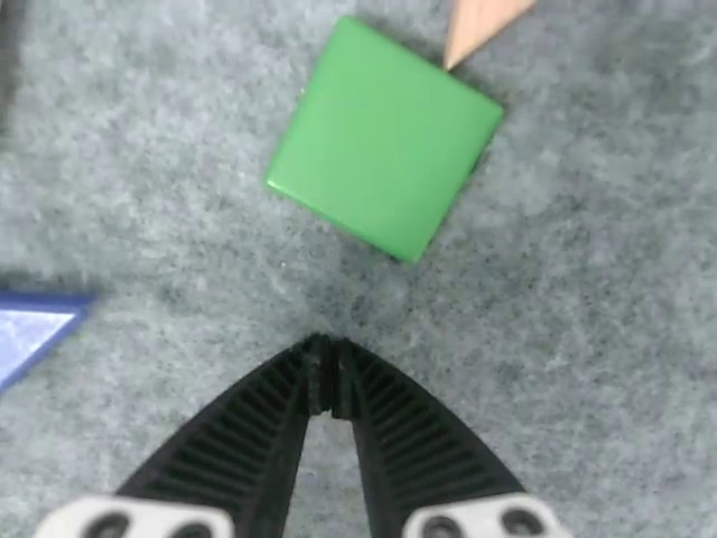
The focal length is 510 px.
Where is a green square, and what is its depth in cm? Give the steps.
Pixel: (387, 137)
Endpoints: (333, 221), (425, 61)
Apparent size = √((425 − 333)² + (221 − 61)²) = 185 px
Actual size ≈ 3.4 cm
Distance from the camera = focal length × actual size ÷ apparent size = 510 × 3.4 ÷ 185 = 9.4 cm
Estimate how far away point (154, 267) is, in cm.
11.0
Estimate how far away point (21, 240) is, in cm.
10.7
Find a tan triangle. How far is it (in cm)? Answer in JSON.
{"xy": [478, 19], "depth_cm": 9.1}
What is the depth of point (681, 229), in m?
0.112
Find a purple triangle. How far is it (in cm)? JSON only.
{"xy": [36, 322], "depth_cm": 10.1}
